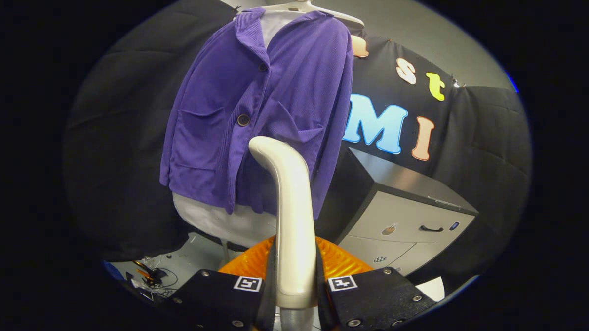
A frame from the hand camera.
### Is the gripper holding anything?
Yes, it appears to be holding a cream-coloured, curved handle-like object.

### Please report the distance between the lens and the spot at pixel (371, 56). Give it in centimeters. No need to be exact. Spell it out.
sixty-seven centimetres

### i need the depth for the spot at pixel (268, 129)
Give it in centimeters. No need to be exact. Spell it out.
twenty-seven centimetres

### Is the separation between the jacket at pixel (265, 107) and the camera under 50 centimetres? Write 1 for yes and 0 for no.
1

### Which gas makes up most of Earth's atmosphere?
Nitrogen

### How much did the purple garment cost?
The photo can't tell.

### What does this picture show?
A wide, round-edged view from a gripper shows a purple buttoned garment on a hanger, with a pale curved object in front, black cloth and colourful letters behind, and a box-shaped unit to the right.

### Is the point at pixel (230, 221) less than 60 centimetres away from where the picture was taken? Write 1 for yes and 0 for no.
1

